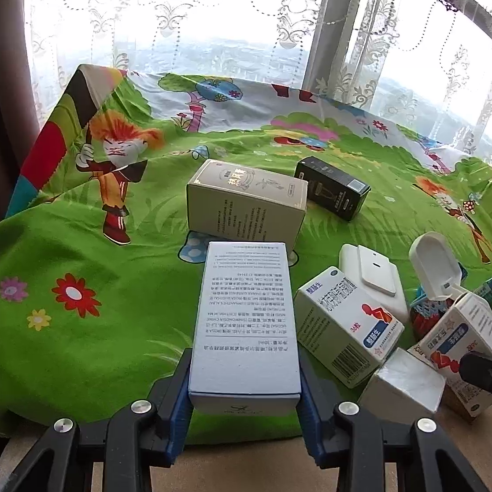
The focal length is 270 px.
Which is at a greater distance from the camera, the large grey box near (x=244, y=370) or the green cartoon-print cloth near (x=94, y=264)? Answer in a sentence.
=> I'd go with the green cartoon-print cloth.
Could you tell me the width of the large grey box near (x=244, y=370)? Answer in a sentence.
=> That'd be about 0.040 m.
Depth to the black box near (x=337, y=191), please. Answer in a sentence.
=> I'd estimate 0.274 m.
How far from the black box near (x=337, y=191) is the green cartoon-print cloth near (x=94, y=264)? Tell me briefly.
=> About 0.248 m, straight-line.
